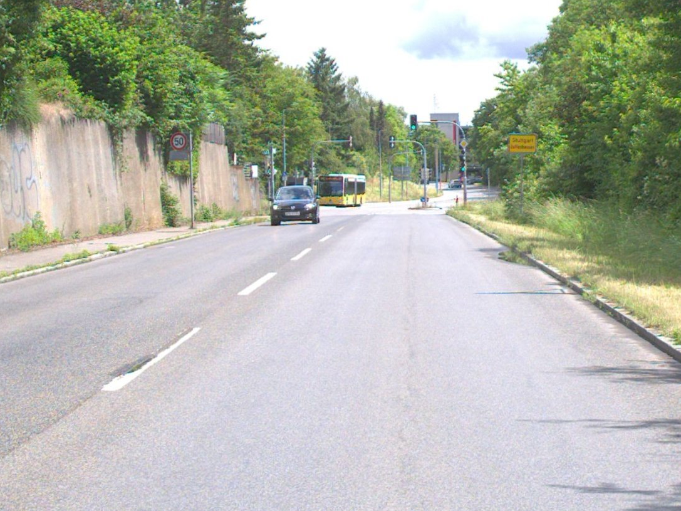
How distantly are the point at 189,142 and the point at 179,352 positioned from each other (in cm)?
5192

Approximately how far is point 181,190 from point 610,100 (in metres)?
16.2

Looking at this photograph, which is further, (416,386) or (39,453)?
(416,386)

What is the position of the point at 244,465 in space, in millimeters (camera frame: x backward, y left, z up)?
(-11471, 508, -1108)

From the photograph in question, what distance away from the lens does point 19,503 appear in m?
10.1

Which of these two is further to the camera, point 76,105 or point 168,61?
point 168,61

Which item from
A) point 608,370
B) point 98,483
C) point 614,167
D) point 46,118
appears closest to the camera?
point 98,483

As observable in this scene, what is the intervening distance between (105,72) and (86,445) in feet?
170

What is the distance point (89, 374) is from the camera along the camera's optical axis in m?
16.8

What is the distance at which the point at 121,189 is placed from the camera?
200 feet

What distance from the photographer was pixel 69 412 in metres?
14.1

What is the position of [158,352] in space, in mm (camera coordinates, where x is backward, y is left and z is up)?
(-18598, 1568, -830)

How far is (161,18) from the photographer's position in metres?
72.3

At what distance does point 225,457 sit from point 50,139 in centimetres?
3910

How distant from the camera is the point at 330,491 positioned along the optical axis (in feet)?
34.6

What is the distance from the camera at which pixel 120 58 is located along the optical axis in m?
63.3

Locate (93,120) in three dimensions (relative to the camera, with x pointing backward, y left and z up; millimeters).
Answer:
(-55562, 6376, 3466)

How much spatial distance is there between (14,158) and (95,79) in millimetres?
17541

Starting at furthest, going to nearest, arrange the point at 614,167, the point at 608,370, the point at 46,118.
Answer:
the point at 614,167
the point at 46,118
the point at 608,370

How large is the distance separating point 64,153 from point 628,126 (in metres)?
20.4

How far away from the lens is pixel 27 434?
1293 centimetres

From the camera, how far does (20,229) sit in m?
45.7

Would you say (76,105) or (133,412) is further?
(76,105)
